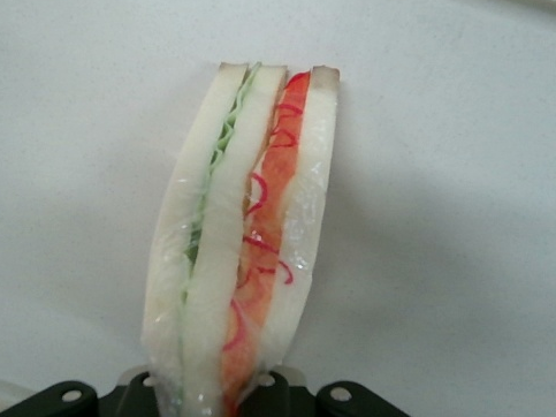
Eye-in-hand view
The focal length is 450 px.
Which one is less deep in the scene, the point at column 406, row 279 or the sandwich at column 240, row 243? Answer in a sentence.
When the point at column 406, row 279 and the sandwich at column 240, row 243 are compared by distance to the camera, the closer is the sandwich at column 240, row 243.

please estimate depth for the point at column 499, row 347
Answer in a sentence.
Along the camera's viewing axis, the point at column 499, row 347 is 21.1 cm out.

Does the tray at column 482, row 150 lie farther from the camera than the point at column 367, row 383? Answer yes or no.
no

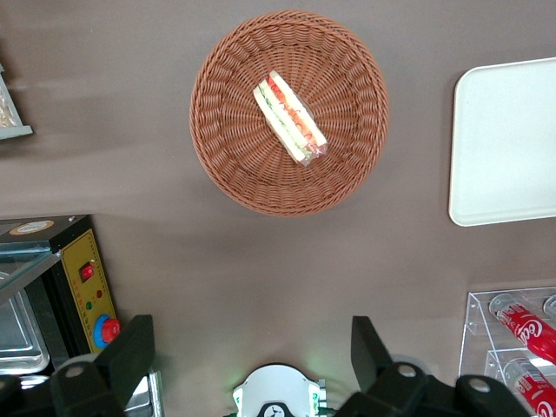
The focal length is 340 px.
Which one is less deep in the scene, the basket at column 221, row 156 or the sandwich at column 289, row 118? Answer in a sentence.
When the basket at column 221, row 156 and the sandwich at column 289, row 118 are compared by distance to the camera, the closer is the sandwich.

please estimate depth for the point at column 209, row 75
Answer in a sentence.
Along the camera's viewing axis, the point at column 209, row 75 is 48.1 cm out.

